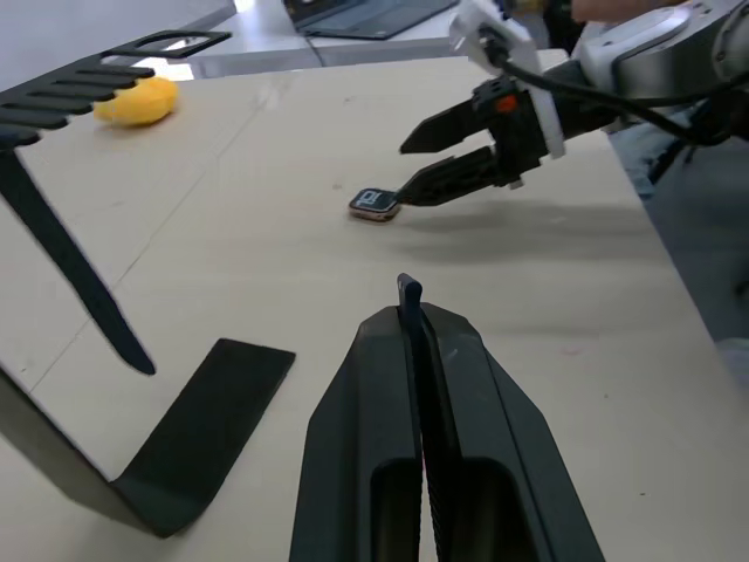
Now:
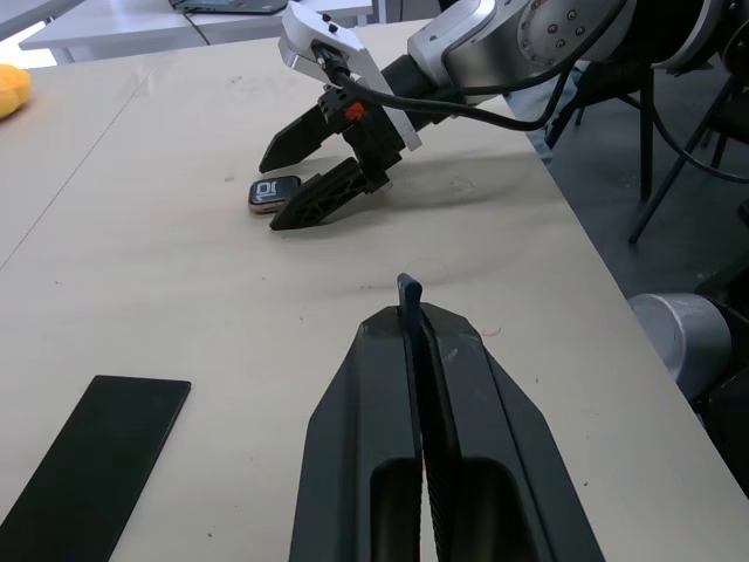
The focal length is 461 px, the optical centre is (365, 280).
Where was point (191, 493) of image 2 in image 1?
[289, 444]
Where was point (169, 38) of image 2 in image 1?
[288, 58]
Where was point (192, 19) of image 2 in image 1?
[312, 41]
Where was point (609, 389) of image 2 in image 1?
[684, 414]
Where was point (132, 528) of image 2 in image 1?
[241, 464]
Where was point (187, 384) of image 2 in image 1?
[292, 355]
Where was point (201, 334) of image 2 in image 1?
[307, 316]
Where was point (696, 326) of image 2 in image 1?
out of view
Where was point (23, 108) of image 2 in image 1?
[170, 114]
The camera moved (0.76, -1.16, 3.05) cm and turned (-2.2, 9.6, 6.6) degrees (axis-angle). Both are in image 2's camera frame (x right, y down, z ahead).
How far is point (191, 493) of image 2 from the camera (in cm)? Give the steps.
Same point in image 1: (289, 444)
Lens distortion: small
Without the rotation = (289, 444) rotated by (2.2, -9.6, -6.6) degrees = (228, 443)
Parallax in y = 443 - 493 = -50 px
Pixels from centre = 443 - 280 = 163 px
Depth = (focal length × move down - pixels from centre × move ahead) / parallax = (461 × (-1.16) - 163 × 3.05) / (-50) = (-534.76 - 497.15) / (-50) = -1031.91 / (-50) = 20.6 cm
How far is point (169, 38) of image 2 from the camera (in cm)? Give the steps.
Same point in image 1: (288, 58)
Lens distortion: small
Without the rotation = (288, 58) rotated by (2.2, -9.6, -6.6) degrees = (175, 40)
Parallax in x = 175 - 169 = 6 px, too small to triangulate
Estimated depth ≈ 92.1 cm
